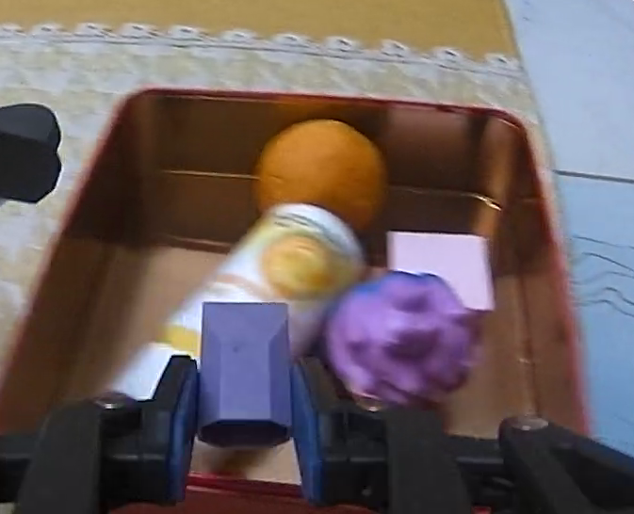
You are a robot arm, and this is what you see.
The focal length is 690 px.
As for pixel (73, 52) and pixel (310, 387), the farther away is pixel (73, 52).
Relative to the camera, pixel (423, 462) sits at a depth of 3 in.
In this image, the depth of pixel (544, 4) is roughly 20 in.
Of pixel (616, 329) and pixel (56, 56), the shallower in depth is pixel (616, 329).
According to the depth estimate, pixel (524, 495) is 3 in from the camera.
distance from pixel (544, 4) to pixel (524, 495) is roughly 20 in
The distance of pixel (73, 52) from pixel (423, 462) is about 17 in.
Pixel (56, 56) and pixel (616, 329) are 15 in apart.
